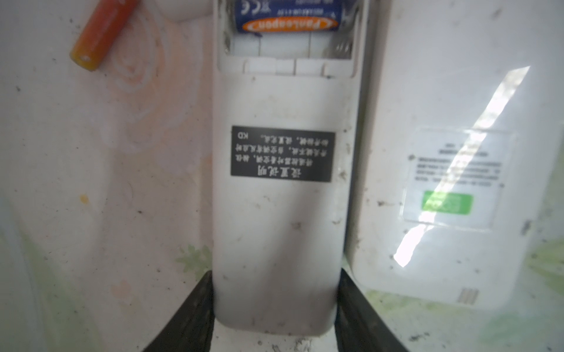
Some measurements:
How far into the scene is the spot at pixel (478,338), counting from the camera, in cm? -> 9.2
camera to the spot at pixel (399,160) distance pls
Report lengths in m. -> 0.068
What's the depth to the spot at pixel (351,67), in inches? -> 2.6
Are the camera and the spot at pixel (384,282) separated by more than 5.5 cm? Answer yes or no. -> yes
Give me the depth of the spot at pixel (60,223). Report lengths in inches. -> 5.0
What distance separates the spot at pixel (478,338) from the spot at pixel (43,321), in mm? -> 277
